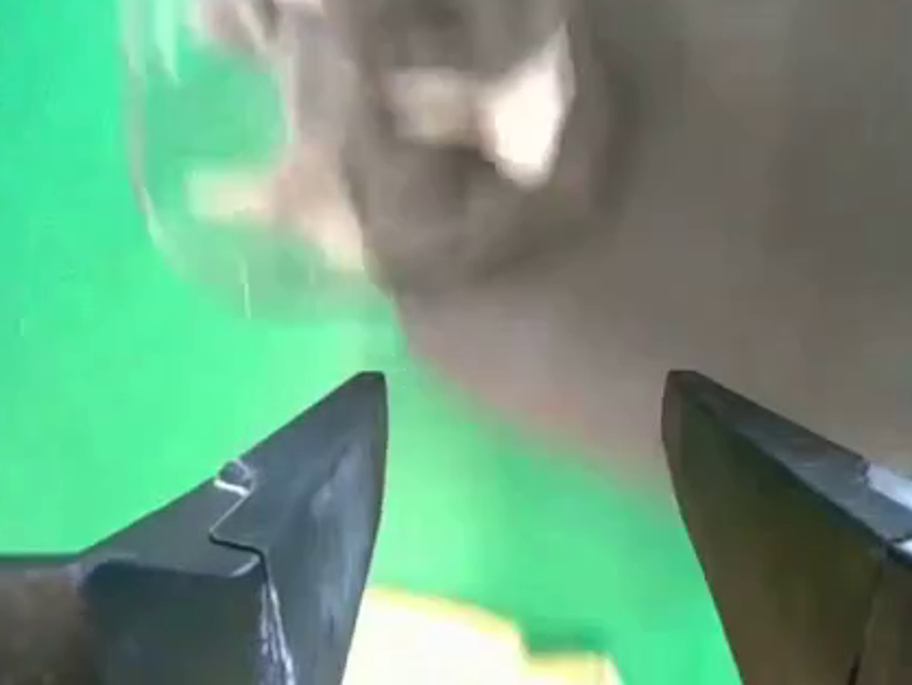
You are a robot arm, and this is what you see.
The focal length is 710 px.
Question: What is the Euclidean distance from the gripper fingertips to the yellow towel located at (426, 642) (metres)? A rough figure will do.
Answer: 0.18

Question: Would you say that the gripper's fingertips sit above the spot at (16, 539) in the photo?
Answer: yes

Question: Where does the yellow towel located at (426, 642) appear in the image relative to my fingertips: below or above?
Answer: below

